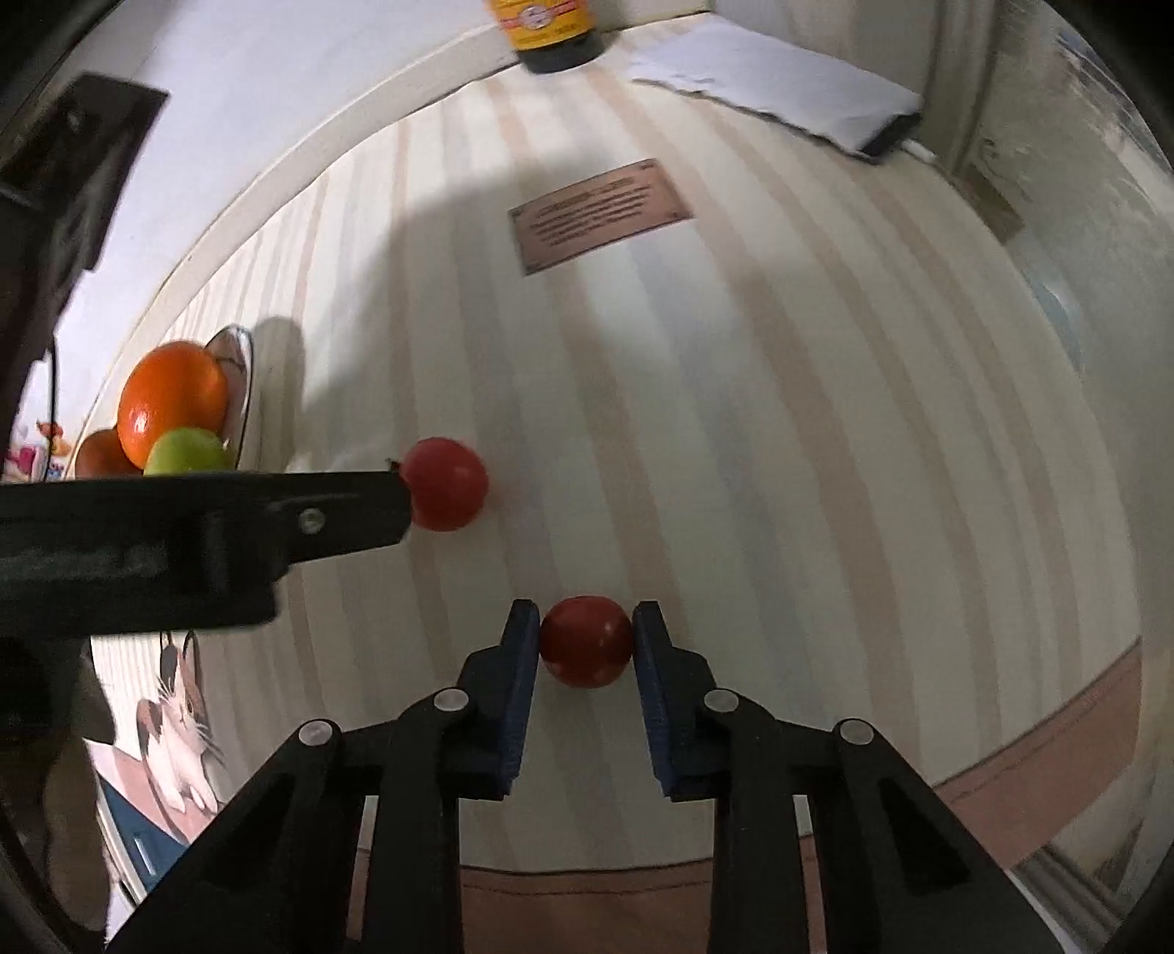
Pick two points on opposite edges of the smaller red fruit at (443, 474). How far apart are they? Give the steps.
Physical span ≈ 3.1 cm
Edge pixels: (432, 437), (459, 529)
Apparent span = √((459 − 432)² + (529 − 437)²) = 96 px
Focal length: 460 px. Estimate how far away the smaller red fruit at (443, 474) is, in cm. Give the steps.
Distance from the camera = focal length × physical span / apparent span = 460 × 3.1 / 96 = 14.9 cm
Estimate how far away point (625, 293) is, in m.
0.155
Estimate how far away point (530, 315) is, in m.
0.165
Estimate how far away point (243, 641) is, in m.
0.188
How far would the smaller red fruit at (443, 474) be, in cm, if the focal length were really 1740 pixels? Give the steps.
Distance from the camera = focal length × physical span / apparent span = 1740 × 3.1 / 96 = 56.2 cm
